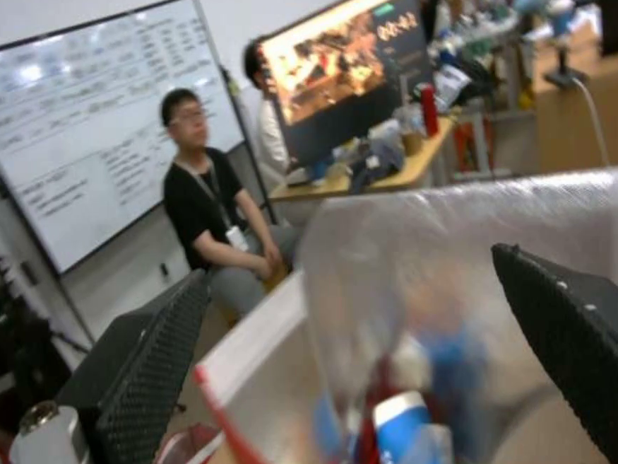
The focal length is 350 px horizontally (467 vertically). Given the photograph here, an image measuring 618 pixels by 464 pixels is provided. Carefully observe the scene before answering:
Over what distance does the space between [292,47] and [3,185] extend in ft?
5.297

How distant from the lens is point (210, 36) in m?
2.649

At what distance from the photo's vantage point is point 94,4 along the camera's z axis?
6.936 feet

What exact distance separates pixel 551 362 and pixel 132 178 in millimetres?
2482

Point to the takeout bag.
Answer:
(263, 377)

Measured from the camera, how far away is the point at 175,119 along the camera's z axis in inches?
63.96

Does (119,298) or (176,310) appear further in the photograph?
(119,298)

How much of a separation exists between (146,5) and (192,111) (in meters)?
1.082

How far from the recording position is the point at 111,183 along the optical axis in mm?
2156

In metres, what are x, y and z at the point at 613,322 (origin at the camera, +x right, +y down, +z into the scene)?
(0.066, 0.015, 0.071)

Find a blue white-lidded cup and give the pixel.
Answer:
(405, 433)

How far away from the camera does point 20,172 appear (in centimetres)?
182.9

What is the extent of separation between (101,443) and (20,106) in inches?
91.47

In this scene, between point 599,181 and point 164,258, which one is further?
point 164,258

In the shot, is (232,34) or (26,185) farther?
(232,34)

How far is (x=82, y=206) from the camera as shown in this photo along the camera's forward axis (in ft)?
6.700

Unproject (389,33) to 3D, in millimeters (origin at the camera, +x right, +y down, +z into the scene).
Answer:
(299, -550, 1275)

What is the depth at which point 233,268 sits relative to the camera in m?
1.666

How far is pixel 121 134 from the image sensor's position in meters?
2.186
